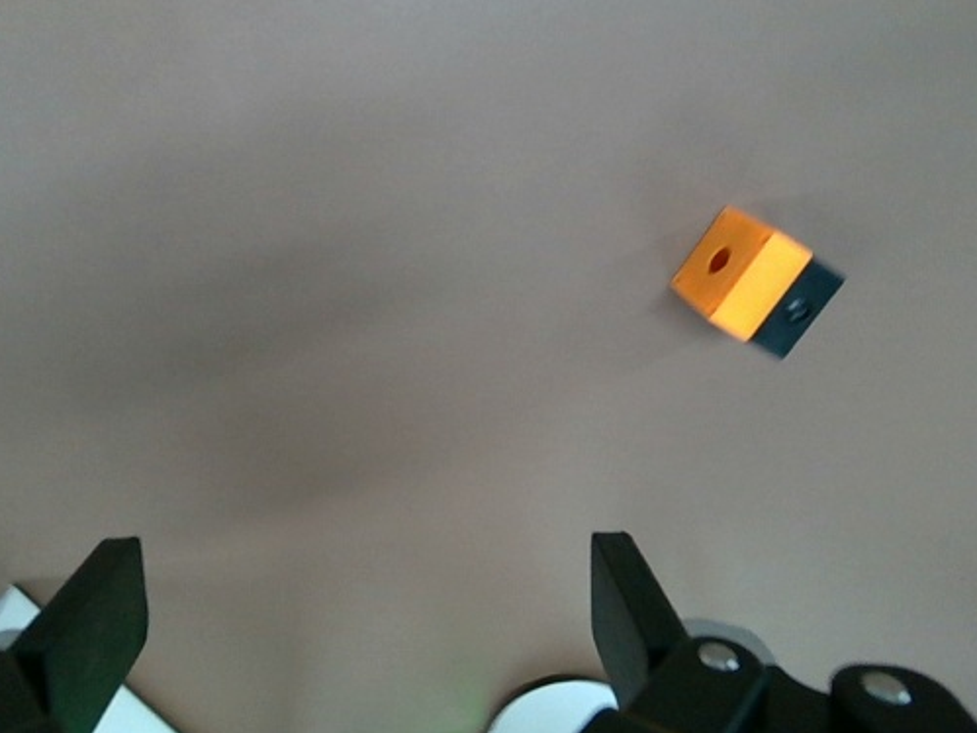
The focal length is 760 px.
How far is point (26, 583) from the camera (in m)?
0.631
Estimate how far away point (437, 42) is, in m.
0.516
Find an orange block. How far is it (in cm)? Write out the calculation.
Position in the image: (746, 265)
Endpoints: (706, 316), (772, 228)
Size in pixels = √((772 - 706)² + (316 - 228)²) = 110 px
True size ≈ 7.2 cm
Distance from the camera = focal length × true size / size in pixels = 760 × 7.2 / 110 = 49.7 cm
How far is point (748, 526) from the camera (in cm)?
65.6
